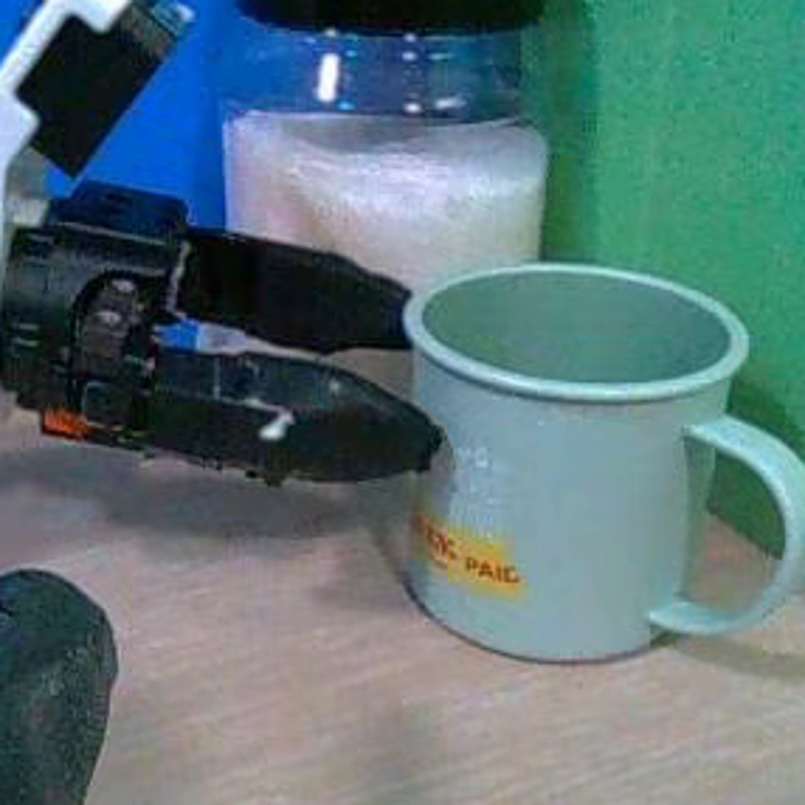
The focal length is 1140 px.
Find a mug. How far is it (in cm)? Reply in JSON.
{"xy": [586, 474], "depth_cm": 26.0}
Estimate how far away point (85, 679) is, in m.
0.09
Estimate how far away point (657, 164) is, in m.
0.34
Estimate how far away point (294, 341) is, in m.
0.34
